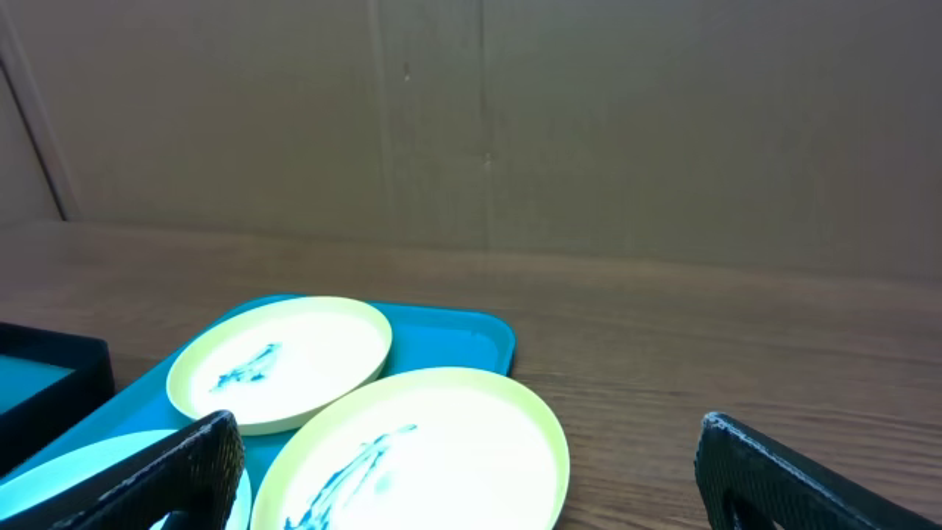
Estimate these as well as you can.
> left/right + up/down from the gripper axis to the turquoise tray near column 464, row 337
0.5cm to the left; 18.2cm down.
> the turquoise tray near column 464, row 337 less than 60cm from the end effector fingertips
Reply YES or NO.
YES.
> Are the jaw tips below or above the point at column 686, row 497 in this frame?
Above.
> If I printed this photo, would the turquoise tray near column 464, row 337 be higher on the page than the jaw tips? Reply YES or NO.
YES.
